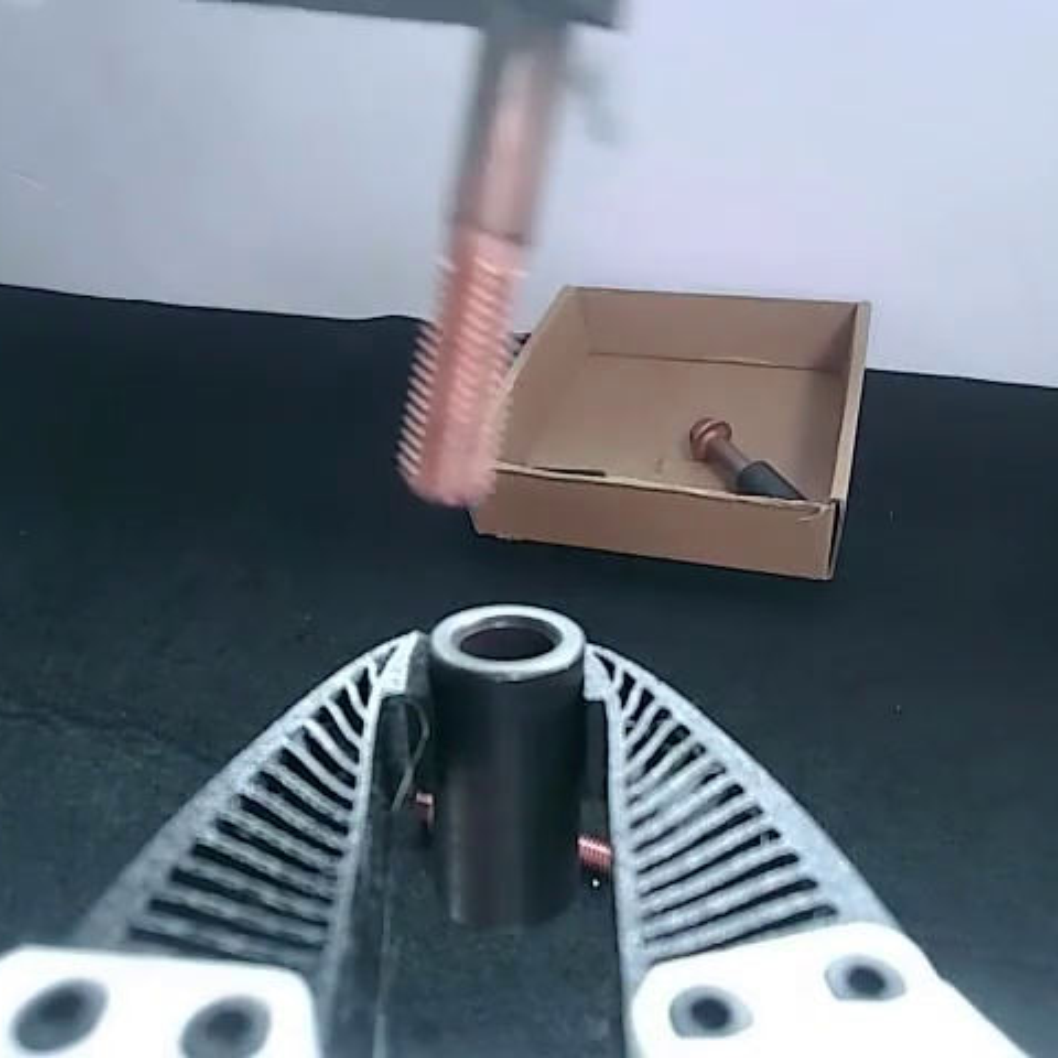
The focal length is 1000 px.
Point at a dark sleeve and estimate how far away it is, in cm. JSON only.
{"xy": [508, 772], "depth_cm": 12.3}
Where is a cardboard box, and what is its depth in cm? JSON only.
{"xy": [682, 408], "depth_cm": 50.4}
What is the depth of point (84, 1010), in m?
0.074
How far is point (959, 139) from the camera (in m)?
0.439
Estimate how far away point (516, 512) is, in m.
0.445
